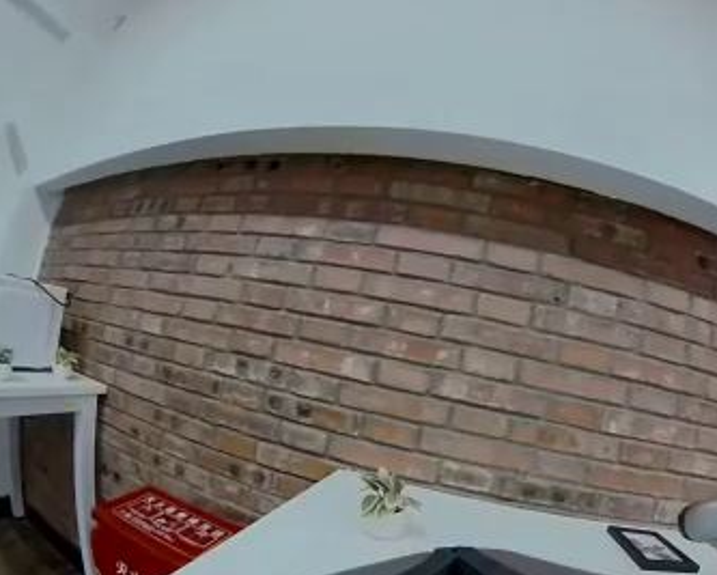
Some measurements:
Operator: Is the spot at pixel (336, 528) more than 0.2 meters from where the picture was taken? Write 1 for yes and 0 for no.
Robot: 1
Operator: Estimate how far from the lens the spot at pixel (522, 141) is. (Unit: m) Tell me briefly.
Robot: It's 0.555 meters away.
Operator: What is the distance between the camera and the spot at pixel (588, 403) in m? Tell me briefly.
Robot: About 0.492 meters from the camera.
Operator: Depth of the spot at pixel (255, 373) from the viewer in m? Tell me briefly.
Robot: 0.738 meters, roughly.
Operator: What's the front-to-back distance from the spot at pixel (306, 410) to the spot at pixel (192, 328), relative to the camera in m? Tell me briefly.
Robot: It's 0.163 meters farther away.
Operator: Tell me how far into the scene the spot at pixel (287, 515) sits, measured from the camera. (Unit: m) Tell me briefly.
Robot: 0.381 meters from the camera.
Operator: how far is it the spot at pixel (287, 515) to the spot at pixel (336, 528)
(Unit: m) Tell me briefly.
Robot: Around 0.073 meters, point to point.
